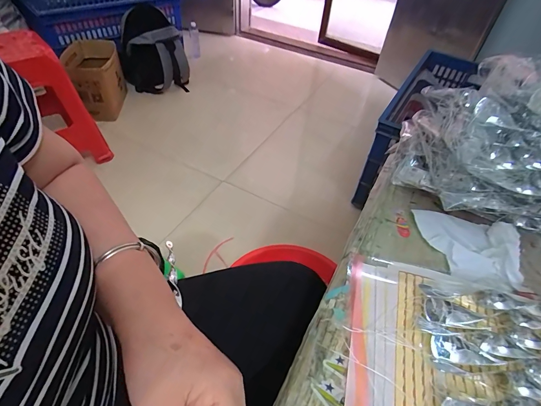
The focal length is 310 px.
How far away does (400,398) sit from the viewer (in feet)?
0.902

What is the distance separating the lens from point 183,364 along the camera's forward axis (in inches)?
7.43

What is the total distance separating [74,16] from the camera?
1680 millimetres

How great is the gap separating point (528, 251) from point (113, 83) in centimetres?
181.4

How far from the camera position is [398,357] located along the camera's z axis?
0.303m

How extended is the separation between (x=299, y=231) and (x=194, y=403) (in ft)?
3.901

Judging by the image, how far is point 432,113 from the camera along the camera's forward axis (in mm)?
481

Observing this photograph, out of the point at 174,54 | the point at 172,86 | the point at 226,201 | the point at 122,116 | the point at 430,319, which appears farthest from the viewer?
the point at 172,86

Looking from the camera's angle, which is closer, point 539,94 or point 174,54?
point 539,94

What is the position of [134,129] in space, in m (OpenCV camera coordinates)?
(-0.669, -0.359, 1.519)

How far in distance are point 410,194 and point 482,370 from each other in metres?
0.260

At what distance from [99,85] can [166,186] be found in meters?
0.651

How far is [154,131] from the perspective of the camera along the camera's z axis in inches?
60.32

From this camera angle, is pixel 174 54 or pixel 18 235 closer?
pixel 18 235

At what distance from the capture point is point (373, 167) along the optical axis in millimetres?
1263

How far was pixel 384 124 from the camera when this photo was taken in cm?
112.0

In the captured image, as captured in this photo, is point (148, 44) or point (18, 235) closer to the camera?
point (18, 235)

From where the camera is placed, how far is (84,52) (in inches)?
66.89

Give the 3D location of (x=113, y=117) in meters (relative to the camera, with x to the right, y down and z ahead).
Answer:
(-0.840, -0.458, 1.655)

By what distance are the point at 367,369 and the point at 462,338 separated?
0.346 ft

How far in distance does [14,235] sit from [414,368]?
0.334m

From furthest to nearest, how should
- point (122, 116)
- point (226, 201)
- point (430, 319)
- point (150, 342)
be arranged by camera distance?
point (122, 116), point (226, 201), point (430, 319), point (150, 342)

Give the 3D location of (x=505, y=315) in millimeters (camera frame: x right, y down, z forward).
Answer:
(247, 118, 326)
